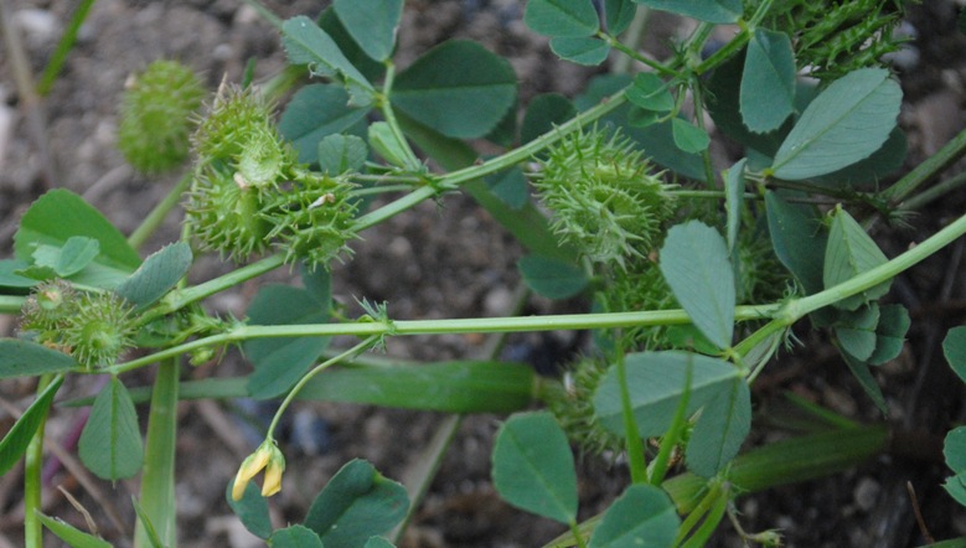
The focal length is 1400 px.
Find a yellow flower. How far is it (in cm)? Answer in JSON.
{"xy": [257, 465], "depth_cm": 10.9}
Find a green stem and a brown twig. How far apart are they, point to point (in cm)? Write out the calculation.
Green stem: pixel (448, 329), depth: about 10.8 cm
Brown twig: pixel (919, 513), depth: about 12.9 cm
Gap across the image: about 4.7 cm
Depth gap = 12.9 - 10.8 = 2.1 cm
Straight-line distance = sqrt(gap across the image^2 + depth gap^2) = sqrt(4.7^2 + 2.1^2) = 5.1 cm
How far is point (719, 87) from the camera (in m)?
0.127
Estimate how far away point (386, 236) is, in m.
0.177
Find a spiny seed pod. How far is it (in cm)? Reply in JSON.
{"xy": [604, 196], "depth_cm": 11.6}
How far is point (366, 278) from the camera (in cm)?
17.5
